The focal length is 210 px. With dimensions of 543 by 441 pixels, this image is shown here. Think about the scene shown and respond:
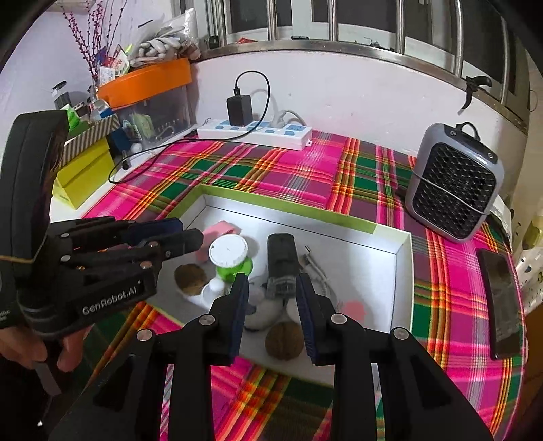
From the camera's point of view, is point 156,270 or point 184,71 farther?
point 184,71

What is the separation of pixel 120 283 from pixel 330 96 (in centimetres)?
47.6

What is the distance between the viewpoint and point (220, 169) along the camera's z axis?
332 mm

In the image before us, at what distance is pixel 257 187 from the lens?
28.9 centimetres

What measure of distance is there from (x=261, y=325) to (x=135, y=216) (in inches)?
9.56

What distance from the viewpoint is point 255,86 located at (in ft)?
1.392

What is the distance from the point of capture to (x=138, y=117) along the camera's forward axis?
0.387m

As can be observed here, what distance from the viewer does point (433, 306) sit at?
0.150 meters

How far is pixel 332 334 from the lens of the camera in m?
0.073

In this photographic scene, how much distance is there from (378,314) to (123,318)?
0.246 meters

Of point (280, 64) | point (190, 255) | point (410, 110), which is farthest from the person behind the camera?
point (280, 64)

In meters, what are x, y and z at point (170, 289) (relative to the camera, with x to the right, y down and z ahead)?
(-0.098, 0.061, 0.183)

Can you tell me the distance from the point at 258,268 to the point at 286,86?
0.416m

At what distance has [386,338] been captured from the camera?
68mm

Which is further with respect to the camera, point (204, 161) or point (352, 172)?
point (204, 161)

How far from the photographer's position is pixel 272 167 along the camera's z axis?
12.85 inches

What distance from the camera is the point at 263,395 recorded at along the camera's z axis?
118mm

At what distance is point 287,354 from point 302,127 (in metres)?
0.398

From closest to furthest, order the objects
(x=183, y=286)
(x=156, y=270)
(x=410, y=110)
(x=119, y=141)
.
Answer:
(x=156, y=270) < (x=183, y=286) < (x=410, y=110) < (x=119, y=141)

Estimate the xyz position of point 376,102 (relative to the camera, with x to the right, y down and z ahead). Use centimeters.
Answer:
(22.3, -26.3, 33.7)

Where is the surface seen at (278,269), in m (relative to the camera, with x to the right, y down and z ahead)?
(0.006, 0.032, 0.157)

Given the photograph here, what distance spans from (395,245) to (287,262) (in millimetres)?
118

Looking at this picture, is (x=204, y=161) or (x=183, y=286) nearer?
(x=183, y=286)
